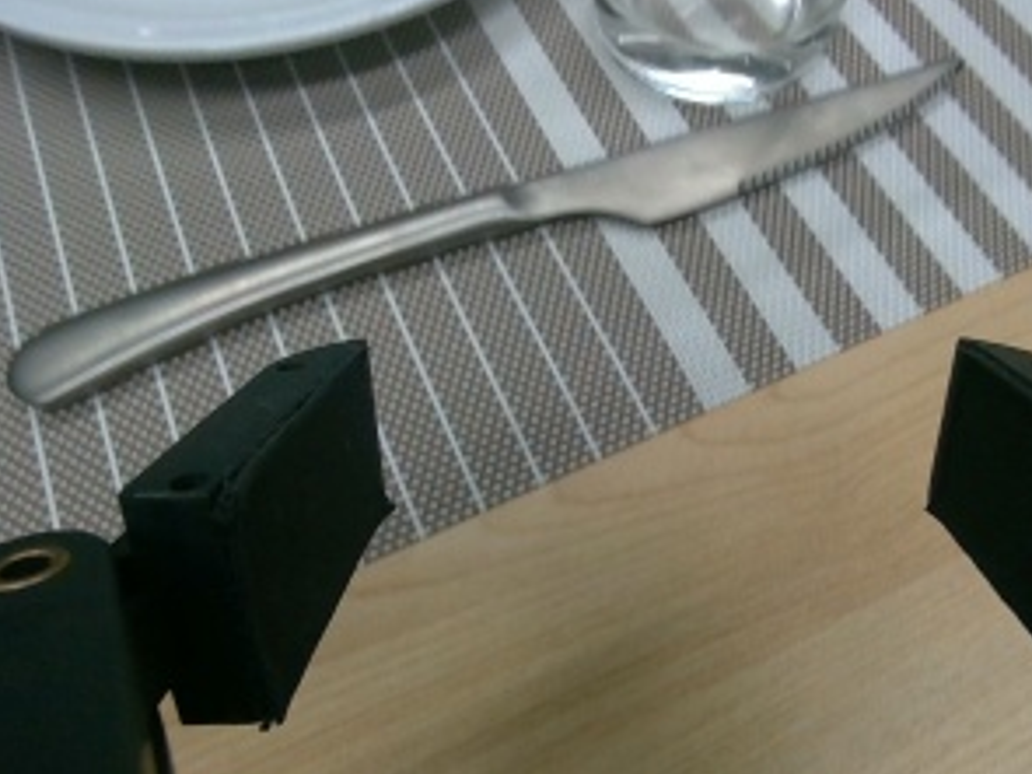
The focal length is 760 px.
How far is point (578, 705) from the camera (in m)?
0.14
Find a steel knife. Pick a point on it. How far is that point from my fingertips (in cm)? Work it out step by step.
Where the fingertips would meet: pixel (649, 380), depth ≈ 10.8 cm
Steel knife: pixel (470, 232), depth ≈ 17.3 cm
Ahead = object depth - fingertip depth = 17.3 - 10.8 = 6.5 cm
Right of the fingertips ≈ -3.8 cm
Down from the fingertips ≈ -3.7 cm
Total distance = sqrt(ahead^2 + right^2 + down^2) = sqrt(6.5^2 + (-3.8)^2 + (-3.7)^2) = 8.4 cm
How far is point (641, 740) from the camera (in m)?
0.14
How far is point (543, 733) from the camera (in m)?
0.14
